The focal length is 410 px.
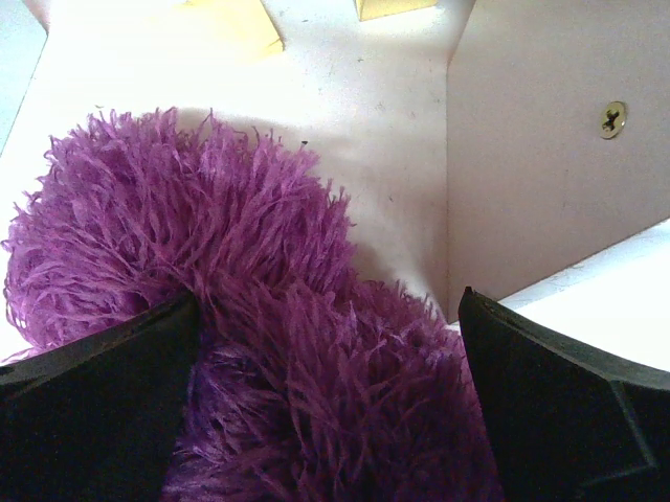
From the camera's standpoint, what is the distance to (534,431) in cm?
9.4

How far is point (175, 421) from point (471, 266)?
4.76 inches

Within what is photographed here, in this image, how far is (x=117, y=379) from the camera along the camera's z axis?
0.09m

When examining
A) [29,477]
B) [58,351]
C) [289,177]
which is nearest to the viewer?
[29,477]

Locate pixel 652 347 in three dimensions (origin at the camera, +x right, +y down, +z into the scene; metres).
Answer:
(0.150, 0.046, 0.192)

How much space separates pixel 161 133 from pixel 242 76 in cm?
8.3

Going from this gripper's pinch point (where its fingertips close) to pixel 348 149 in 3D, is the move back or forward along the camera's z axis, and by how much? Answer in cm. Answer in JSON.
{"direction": "forward", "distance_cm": 7.1}

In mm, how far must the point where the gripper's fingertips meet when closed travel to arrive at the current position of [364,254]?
57

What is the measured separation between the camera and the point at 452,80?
0.723ft

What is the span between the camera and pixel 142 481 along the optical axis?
0.335 feet

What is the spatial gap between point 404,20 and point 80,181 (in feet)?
0.67

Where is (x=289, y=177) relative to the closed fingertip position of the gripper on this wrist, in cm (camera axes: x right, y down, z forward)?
(-1.7, -4.7, 1.5)

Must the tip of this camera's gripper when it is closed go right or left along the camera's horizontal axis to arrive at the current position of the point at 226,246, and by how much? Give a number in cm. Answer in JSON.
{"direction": "left", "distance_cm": 3.6}

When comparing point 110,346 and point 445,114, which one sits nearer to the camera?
point 110,346

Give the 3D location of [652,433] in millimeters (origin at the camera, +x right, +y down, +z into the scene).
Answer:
(47, 27, 60)

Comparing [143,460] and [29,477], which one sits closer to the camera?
[29,477]

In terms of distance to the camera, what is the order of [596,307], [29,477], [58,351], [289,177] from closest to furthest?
[29,477]
[58,351]
[289,177]
[596,307]

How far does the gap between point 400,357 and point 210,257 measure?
7.2 cm

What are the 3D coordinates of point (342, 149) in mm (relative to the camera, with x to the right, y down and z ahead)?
(4, -54, 220)

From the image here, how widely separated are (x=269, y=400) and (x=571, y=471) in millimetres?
79

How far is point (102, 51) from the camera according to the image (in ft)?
0.77

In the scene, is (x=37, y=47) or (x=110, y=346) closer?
(x=110, y=346)

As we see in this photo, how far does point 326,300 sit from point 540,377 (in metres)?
0.07

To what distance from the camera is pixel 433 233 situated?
0.21m

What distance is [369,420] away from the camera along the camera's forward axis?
0.385 feet

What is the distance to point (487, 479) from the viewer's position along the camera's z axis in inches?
4.59

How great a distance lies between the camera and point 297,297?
13.4 centimetres
